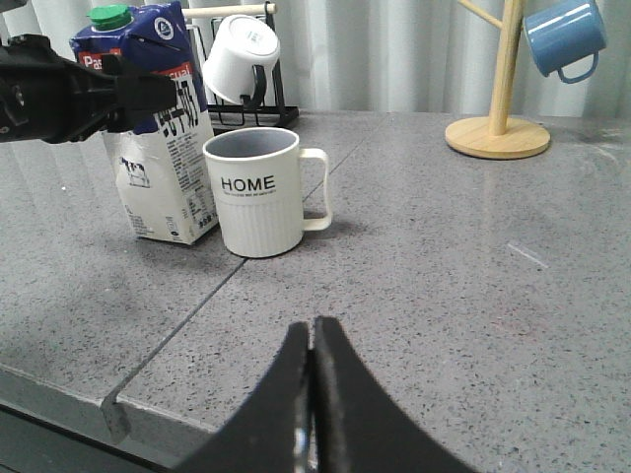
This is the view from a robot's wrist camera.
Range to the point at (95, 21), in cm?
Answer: I'd say 36.9 cm.
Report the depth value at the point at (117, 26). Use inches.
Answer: Its depth is about 14.6 in.
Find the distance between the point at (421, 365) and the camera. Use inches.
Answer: Roughly 12.3 in.
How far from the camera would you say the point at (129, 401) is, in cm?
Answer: The camera is 30.4 cm from the point at (129, 401).
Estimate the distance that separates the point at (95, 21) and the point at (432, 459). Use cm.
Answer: approx 39.9 cm
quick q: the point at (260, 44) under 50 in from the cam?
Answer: Yes.
